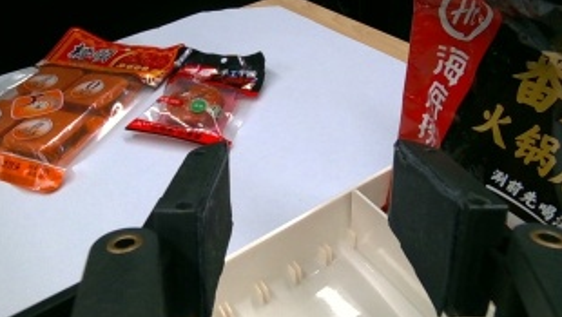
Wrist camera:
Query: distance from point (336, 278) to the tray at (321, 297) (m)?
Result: 0.017 m
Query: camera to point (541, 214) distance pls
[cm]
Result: 16.3 cm
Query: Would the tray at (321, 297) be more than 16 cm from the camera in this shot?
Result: yes
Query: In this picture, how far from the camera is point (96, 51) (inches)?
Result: 20.7 in
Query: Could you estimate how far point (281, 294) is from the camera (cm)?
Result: 25.9 cm
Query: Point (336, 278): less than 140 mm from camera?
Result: no
